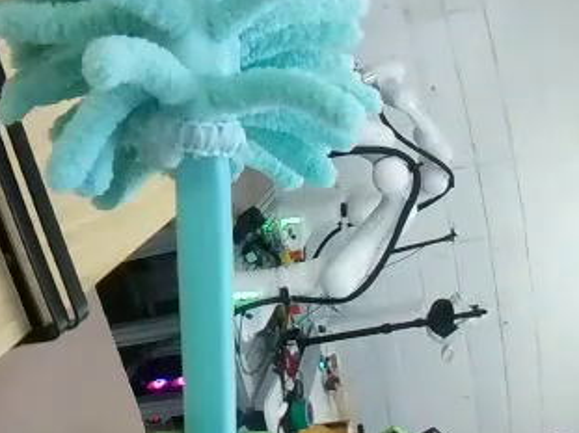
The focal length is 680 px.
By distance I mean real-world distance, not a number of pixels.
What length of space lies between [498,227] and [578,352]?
858mm

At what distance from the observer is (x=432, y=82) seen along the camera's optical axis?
329.6cm

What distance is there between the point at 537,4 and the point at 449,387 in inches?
83.51

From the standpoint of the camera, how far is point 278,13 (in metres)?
0.132

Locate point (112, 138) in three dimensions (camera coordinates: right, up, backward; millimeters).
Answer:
(-34, 15, -126)

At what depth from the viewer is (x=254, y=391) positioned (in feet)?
6.949

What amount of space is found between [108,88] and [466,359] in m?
3.760

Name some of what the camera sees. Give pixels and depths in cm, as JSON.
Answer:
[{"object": "handle", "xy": [205, 328], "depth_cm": 12.8}]

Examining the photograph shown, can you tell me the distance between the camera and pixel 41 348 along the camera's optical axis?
80.8cm

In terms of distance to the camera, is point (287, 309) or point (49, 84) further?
point (287, 309)

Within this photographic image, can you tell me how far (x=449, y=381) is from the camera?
12.116 feet

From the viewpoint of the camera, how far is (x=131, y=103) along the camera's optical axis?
0.123 metres

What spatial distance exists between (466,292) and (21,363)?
3072 millimetres

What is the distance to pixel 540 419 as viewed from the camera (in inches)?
143.62

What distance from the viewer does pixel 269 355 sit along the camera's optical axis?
89.24 inches

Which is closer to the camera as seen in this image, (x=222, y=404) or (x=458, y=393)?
(x=222, y=404)

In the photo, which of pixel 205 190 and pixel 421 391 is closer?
pixel 205 190

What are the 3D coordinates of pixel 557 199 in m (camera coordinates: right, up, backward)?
(1.372, 0.112, -3.287)
